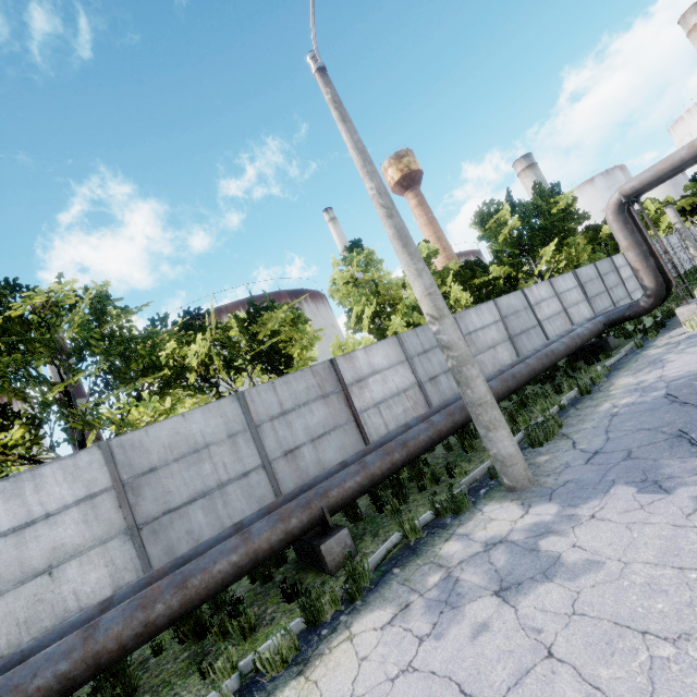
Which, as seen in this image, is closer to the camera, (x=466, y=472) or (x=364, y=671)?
(x=364, y=671)

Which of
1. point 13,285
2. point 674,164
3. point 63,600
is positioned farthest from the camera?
point 674,164

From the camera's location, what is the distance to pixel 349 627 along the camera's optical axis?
4.27 m

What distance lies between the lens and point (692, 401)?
6.10 metres

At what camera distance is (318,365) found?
10078 millimetres

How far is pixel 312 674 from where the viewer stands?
3781mm

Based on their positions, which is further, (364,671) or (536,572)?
(536,572)

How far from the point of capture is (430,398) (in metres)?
12.0

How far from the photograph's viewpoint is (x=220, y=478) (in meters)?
8.01

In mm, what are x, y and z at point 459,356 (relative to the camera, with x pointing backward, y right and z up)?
(-5996, 1902, -141)

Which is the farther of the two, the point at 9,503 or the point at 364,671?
the point at 9,503

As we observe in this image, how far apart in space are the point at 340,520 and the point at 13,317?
27.6 feet

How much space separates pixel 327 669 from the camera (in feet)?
12.3

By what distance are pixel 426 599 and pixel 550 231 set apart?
75.6 feet

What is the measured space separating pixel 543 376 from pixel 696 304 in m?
5.24

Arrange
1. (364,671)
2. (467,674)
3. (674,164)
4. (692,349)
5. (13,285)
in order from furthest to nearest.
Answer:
(674,164), (692,349), (13,285), (364,671), (467,674)

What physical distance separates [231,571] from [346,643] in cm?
197

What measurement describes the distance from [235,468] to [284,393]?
2.19 m

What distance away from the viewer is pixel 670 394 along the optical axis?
21.7 ft

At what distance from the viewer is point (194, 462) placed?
7836mm

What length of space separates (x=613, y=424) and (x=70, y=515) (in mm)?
10539

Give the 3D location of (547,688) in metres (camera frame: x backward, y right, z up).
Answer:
(-2.61, 1.49, -2.55)

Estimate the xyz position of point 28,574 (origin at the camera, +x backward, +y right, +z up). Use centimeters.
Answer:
(-615, -564, -399)
